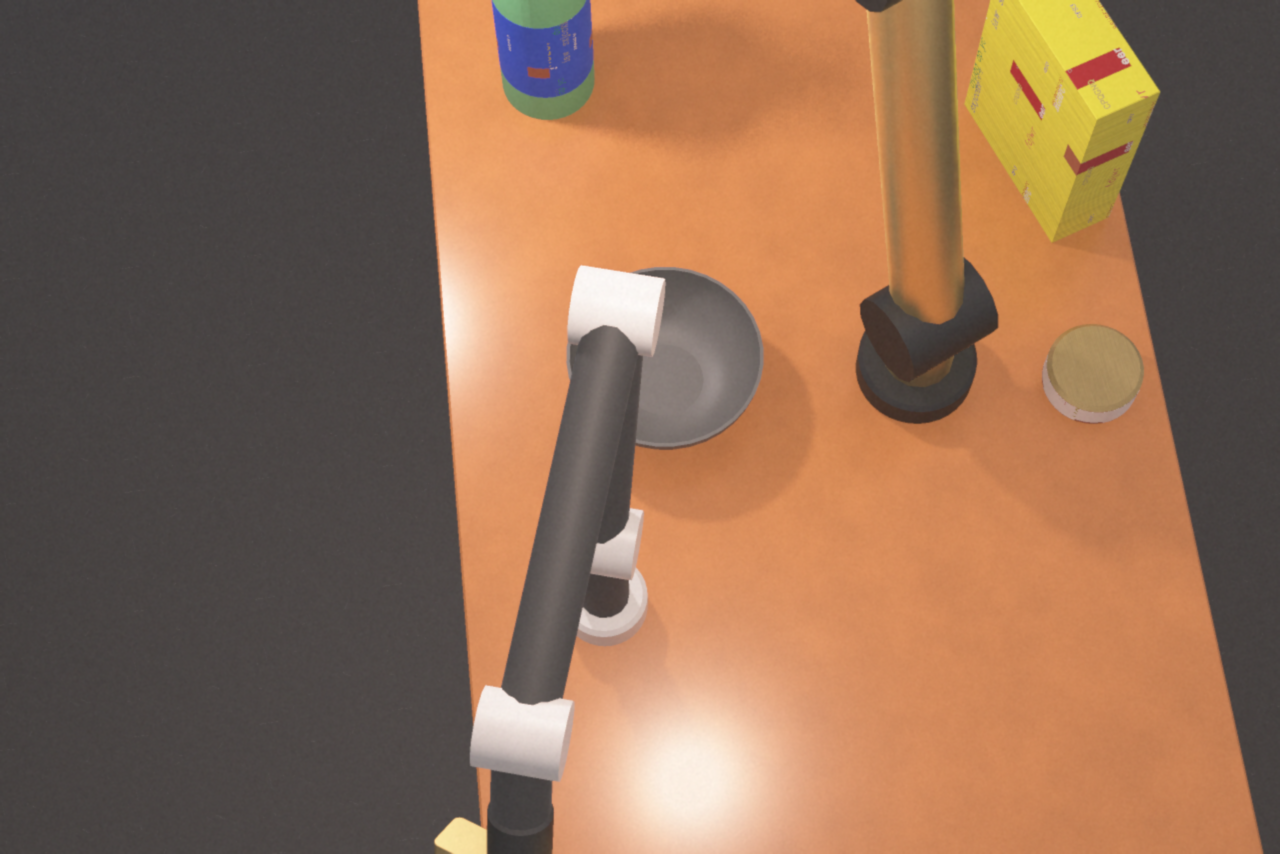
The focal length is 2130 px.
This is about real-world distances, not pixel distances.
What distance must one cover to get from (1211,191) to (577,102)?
53.41 inches

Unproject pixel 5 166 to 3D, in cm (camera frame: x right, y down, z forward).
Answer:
(-91.5, -37.6, 306.5)

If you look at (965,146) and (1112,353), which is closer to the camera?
(1112,353)

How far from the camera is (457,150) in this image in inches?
78.38

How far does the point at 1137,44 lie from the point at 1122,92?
144.0 centimetres

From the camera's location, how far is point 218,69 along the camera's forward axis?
3124 mm

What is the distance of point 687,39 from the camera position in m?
2.035

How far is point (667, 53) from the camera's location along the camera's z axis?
6.658 feet

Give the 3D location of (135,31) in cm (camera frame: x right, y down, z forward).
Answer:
(-74.8, -58.6, 315.1)

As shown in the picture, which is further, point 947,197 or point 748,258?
point 748,258

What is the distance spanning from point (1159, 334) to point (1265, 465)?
23.2cm

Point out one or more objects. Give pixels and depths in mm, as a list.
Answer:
- box [1060,106]: 1801 mm

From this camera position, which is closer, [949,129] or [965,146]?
[949,129]

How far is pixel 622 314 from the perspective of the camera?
1.465m

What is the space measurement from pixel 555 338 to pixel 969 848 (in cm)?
57.6

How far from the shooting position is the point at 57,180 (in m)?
3.055

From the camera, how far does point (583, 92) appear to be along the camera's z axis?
198.8 cm

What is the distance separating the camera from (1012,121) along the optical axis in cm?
191.3
